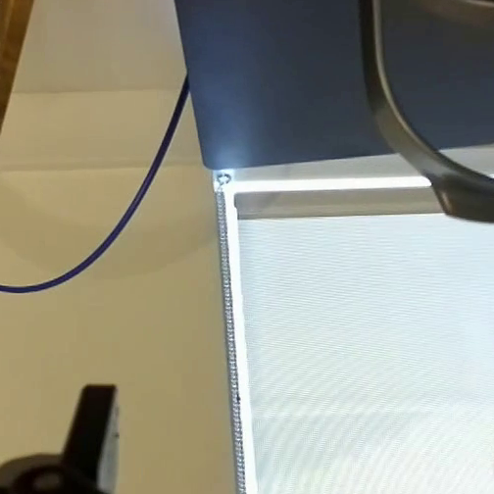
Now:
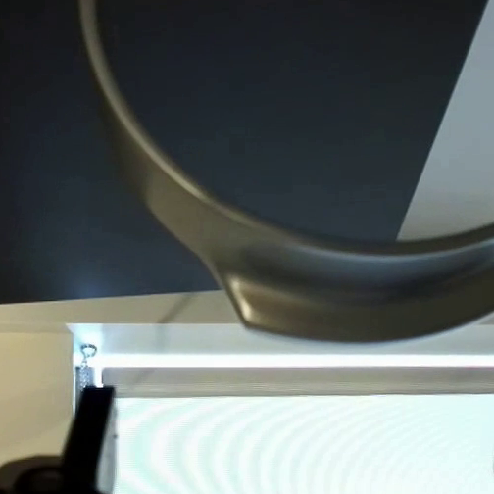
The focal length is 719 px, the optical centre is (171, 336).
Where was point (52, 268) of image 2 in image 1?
[268, 145]
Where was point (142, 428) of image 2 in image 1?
[270, 246]
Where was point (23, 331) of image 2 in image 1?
[169, 165]
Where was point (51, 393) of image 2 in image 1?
[197, 218]
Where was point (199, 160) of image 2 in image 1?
[390, 77]
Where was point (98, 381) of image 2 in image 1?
[230, 206]
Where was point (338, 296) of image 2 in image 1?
out of view
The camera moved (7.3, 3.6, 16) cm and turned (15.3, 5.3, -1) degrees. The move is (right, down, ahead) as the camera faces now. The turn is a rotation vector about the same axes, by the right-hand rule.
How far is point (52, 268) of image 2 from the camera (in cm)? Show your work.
Same point in image 1: (268, 145)
Lens distortion: small
Without the rotation = (268, 145) rotated by (-15.3, -5.3, 1) degrees = (200, 343)
Shift in x = 200 - 52 = 148 px
Pixels from centre = 200 - 171 = 29 px
Depth = (focal length * move right - pixels from centre * move ahead) / shift = (719 * 7.3 - 29 * 16) / 148 = (5248.7 - 464) / 148 = 4784.7 / 148 = 32.3 cm
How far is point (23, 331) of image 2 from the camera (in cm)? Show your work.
Same point in image 1: (169, 165)
Lens distortion: small
Without the rotation = (169, 165) rotated by (-15.3, -5.3, 1) degrees = (104, 359)
Shift in x = 104 - 23 = 81 px
Pixels from centre = 104 - 171 = -67 px
Depth = (focal length * move right - pixels from centre * move ahead) / shift = (719 * 7.3 - (-67) * 16) / 81 = (5248.7 - (-1072)) / 81 = 6320.7 / 81 = 78.0 cm
